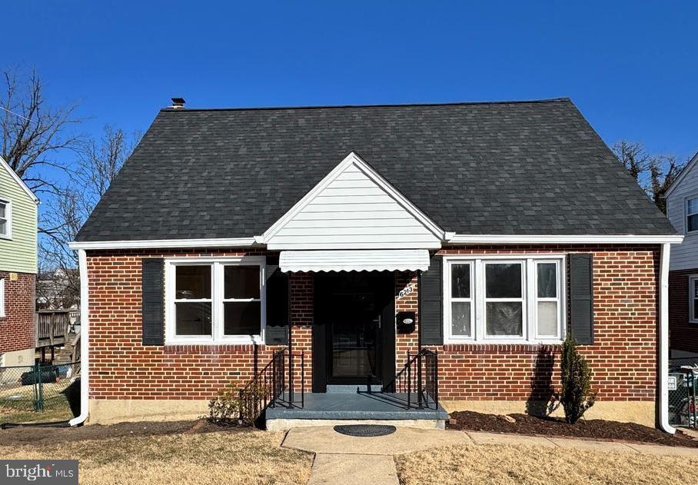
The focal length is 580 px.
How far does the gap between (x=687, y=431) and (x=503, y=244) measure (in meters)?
4.35

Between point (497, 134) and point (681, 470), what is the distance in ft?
24.0

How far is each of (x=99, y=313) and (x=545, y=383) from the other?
758 centimetres

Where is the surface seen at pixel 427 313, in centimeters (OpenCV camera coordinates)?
(130, 118, 965)

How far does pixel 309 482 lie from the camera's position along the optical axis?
6.15 metres

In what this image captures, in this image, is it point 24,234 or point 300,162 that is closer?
point 300,162

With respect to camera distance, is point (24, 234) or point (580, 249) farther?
point (24, 234)

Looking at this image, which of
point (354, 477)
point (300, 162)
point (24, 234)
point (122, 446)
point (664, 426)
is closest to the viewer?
point (354, 477)

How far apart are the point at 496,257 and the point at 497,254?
0.06m

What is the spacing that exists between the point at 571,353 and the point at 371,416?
3283 millimetres

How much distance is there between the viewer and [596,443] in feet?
26.2

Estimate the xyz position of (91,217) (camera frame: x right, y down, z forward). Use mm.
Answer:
(-4567, -437, 10359)

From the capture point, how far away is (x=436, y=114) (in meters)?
13.1

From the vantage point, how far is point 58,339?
76.4 feet

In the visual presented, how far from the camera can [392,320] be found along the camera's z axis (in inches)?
385

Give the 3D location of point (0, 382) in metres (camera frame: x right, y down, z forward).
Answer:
(-9.96, 4.00, 16.67)

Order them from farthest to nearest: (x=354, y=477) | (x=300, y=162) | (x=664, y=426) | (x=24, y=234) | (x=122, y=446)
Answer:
(x=24, y=234)
(x=300, y=162)
(x=664, y=426)
(x=122, y=446)
(x=354, y=477)

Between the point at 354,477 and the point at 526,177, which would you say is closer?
the point at 354,477

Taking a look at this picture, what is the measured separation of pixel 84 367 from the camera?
9883 mm

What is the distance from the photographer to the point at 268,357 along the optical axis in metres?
9.80

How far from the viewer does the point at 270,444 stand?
7570mm

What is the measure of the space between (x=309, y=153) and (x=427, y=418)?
5.85 meters

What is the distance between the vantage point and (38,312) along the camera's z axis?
2170cm
